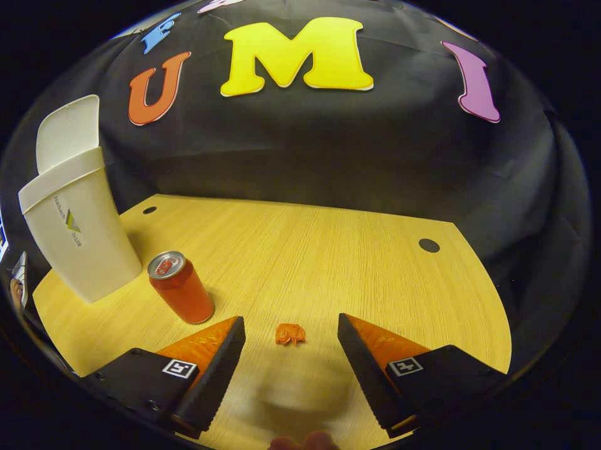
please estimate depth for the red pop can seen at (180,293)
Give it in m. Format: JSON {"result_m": 0.185}
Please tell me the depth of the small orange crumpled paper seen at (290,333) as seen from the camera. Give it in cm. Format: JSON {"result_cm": 21.6}
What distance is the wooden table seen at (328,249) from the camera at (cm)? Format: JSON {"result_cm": 38.6}
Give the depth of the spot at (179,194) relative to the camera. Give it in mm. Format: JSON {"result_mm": 611}
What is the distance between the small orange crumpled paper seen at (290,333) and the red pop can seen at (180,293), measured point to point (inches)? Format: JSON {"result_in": 5.7}
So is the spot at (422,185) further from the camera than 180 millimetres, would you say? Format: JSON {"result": true}
